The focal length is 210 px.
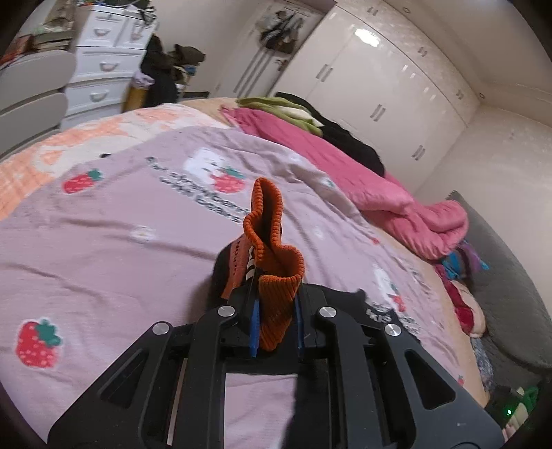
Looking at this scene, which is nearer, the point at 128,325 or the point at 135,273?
the point at 128,325

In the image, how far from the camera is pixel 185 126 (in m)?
0.56

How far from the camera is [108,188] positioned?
25.1 centimetres

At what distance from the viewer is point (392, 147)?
2366 millimetres

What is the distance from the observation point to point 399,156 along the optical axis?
2.41 metres

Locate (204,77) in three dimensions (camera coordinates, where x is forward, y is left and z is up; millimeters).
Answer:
(2368, 1003, 1991)

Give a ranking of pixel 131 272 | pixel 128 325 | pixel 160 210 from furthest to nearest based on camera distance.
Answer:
pixel 160 210 > pixel 131 272 > pixel 128 325

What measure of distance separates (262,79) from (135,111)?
105.55 inches

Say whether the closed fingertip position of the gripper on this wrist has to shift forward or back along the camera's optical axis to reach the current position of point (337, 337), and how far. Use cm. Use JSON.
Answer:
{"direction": "back", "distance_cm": 7.2}

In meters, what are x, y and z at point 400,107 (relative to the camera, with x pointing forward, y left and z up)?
(2.059, -1.563, 1.403)

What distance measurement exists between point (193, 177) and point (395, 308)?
2.041 ft

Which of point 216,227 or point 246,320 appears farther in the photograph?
point 216,227

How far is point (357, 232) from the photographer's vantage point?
2.302 feet

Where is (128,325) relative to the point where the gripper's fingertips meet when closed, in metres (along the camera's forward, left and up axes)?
(0.036, 0.158, -0.078)

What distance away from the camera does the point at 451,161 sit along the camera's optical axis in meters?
2.11

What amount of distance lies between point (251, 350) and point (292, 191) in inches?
21.52

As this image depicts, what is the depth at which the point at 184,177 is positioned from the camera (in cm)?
38.9

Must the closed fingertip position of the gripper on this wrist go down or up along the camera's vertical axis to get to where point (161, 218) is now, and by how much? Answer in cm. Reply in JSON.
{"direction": "up", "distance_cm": 3.8}

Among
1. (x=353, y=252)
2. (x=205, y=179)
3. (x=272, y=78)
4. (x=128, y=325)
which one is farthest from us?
(x=272, y=78)

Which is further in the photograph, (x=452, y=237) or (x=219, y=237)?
(x=452, y=237)

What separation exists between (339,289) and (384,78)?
2.66 m

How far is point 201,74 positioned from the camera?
2.25 meters

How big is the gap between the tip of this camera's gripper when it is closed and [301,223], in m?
0.37

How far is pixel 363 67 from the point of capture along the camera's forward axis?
1888 millimetres

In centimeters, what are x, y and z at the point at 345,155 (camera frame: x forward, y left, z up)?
(92.1, -32.3, 30.1)

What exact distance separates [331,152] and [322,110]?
5.781 ft

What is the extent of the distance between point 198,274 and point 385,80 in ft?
9.22
